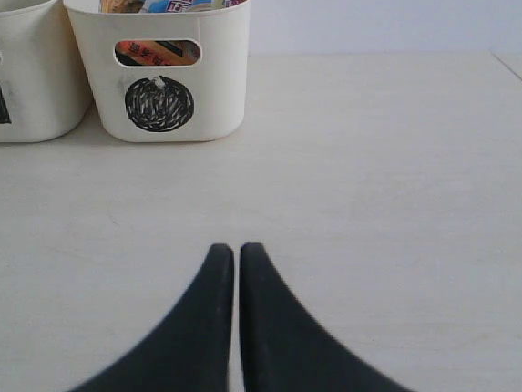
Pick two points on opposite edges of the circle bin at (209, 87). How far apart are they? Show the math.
True size ≈ 15.5 cm
Edges: (80, 48), (247, 48)
Size in pixels = 247 - 80 = 167 px
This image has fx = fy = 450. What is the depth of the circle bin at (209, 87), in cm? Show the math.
Depth = focal length · true size / size in pixels = 450 · 15.5 / 167 = 41.8 cm
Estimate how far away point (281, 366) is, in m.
0.065
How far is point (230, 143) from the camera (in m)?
0.475
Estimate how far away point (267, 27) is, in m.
0.638
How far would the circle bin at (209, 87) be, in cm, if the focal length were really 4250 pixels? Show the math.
Depth = focal length · true size / size in pixels = 4250 · 15.5 / 167 = 394.5 cm
